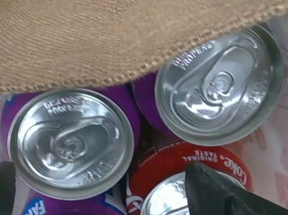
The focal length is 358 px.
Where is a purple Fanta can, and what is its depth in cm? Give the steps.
Location: (72, 143)
Edges: (8, 148), (134, 141)
Span in the image = sqrt((134 - 8)**2 + (148 - 141)**2) = 126 px
True span ~ 5.4 cm
Distance from the camera = focal length * true span / span in the image = 358 * 5.4 / 126 = 15.3 cm
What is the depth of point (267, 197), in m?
0.187
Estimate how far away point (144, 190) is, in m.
0.172
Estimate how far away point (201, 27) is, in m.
0.098
